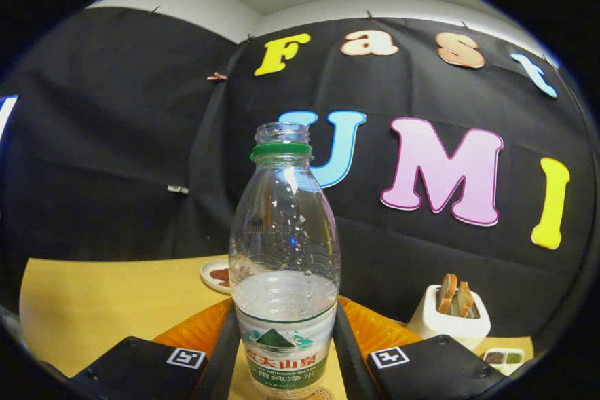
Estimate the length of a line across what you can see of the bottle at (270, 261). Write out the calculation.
True span ≈ 5.6 cm
Endpoints: (229, 261), (340, 261)
Span in pixels = 340 - 229 = 111 px
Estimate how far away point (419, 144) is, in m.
0.50
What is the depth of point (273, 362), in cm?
9.6
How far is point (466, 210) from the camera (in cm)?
42.2
